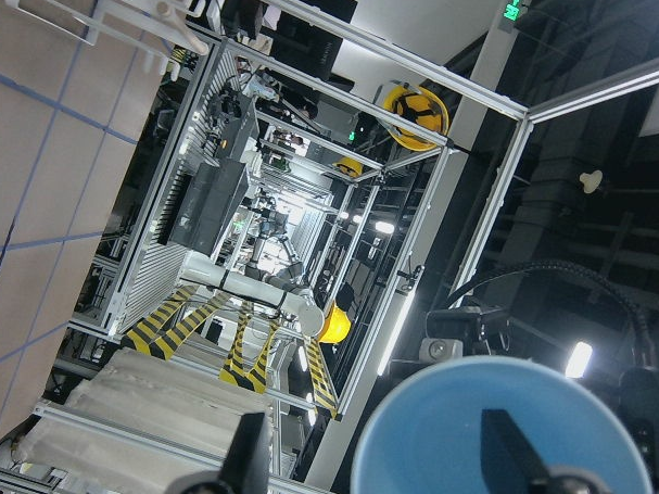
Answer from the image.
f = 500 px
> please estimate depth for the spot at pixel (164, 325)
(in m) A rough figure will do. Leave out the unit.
2.25
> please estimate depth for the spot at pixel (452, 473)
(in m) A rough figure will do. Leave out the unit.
0.20
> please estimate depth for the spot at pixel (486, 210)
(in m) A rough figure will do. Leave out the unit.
1.34
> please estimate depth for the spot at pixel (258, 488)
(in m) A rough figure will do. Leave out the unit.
0.13
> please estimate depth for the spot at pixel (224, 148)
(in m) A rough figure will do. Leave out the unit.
2.21
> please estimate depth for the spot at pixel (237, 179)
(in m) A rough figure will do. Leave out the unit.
2.06
